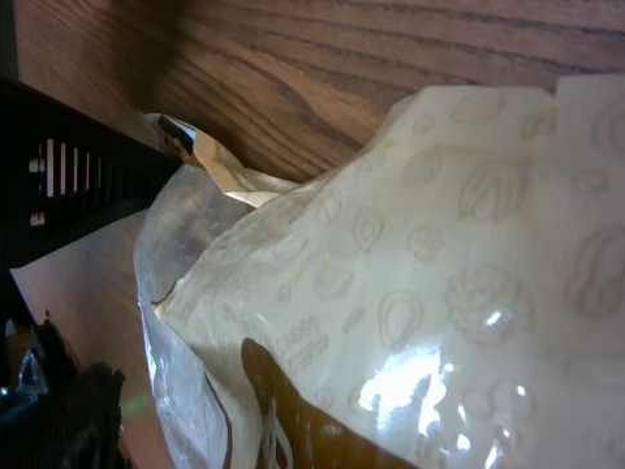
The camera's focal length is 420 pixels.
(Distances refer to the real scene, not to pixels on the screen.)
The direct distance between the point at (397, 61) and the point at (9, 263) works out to 0.16 m.
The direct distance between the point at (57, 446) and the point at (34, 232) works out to 0.12 m.
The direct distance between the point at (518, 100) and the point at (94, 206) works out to 0.16 m.
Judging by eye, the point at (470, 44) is 0.11 m from the camera.
